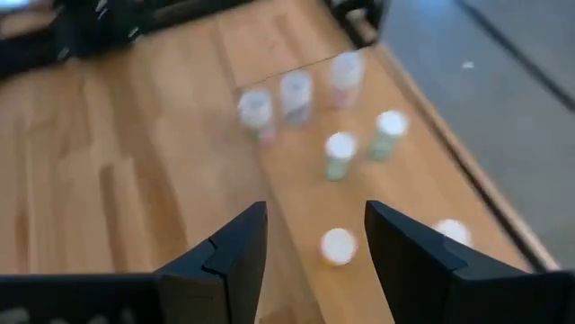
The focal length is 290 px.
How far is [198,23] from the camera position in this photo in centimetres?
50.2

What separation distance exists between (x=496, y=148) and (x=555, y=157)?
0.26m

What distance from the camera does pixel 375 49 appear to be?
0.41 m

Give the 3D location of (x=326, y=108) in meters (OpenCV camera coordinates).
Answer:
(0.042, -0.067, 0.361)

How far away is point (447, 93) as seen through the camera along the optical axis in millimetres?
1488

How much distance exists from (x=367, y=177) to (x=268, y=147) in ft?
0.39

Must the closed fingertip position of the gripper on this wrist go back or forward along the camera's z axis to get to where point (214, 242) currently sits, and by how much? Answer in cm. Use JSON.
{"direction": "back", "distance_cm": 3.8}

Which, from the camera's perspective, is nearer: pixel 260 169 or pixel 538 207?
pixel 260 169

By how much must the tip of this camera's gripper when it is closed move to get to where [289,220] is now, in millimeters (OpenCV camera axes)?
(-14, 42, 194)

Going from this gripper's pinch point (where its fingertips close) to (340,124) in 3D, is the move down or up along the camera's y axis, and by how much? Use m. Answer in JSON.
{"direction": "up", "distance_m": 0.064}

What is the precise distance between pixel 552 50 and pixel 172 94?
2.05 metres

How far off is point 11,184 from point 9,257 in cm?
10.0

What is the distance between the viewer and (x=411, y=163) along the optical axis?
327 millimetres

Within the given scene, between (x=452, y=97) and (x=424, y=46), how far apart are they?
14.49 inches

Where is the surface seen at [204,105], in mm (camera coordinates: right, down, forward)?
(-130, -83, 426)

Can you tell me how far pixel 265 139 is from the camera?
0.33 m

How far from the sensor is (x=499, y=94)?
1471 millimetres

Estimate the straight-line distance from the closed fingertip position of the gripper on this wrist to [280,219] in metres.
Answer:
0.25

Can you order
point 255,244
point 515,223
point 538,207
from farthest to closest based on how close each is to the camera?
point 538,207
point 515,223
point 255,244

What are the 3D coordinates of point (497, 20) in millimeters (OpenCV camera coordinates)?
(1218, -846, 1714)

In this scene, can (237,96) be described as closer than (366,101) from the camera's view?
No

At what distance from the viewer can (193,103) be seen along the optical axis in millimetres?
428

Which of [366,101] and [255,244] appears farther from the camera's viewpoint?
[366,101]

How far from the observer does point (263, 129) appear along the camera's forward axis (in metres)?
0.31

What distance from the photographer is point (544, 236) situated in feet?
3.83

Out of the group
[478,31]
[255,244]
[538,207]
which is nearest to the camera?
[255,244]

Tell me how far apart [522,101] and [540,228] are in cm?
65.3
